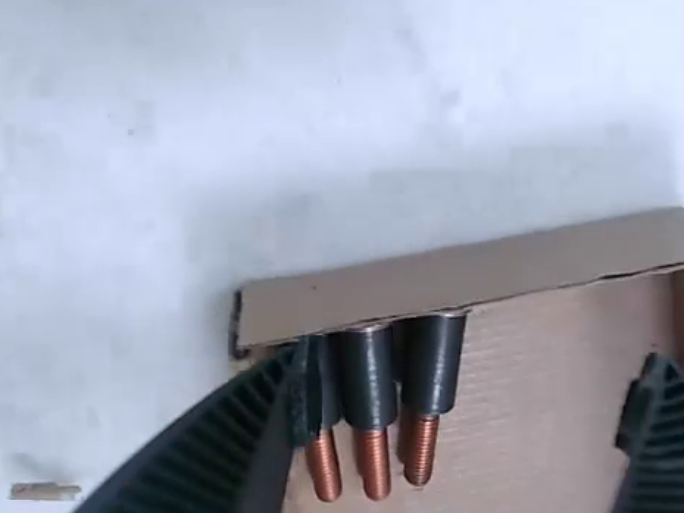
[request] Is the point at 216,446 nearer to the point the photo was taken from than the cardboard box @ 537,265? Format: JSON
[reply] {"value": true}
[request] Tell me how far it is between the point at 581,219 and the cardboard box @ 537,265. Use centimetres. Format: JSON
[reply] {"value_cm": 3.6}
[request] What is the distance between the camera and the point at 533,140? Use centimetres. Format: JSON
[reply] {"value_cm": 20.2}
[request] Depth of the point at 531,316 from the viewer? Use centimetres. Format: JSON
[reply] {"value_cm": 21.9}
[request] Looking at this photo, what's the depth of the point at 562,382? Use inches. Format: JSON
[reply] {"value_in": 8.9}
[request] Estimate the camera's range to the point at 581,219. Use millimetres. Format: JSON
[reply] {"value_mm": 211}
